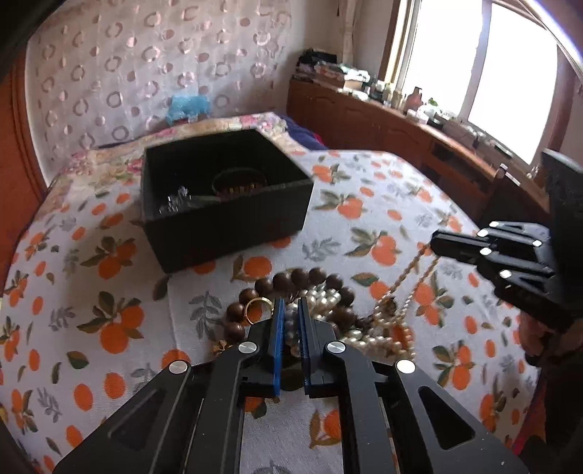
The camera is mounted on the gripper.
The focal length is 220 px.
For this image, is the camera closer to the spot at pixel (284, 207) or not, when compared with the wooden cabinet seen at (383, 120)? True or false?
True
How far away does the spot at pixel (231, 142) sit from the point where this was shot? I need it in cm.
22.3cm
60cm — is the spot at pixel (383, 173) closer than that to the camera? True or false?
True
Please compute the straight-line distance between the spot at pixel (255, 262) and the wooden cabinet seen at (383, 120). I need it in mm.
1425mm
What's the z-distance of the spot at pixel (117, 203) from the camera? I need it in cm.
19.9cm
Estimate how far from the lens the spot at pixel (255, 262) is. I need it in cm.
17.7cm
